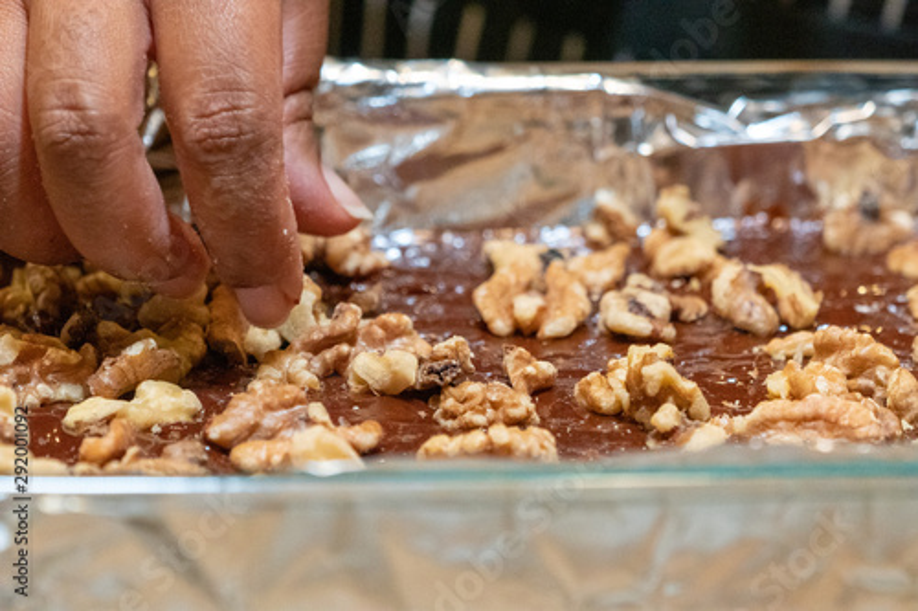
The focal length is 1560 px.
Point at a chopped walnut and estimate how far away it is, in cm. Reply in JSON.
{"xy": [817, 421], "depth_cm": 28.6}
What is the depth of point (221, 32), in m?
0.288
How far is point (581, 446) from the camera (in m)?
0.296
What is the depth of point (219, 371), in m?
0.322
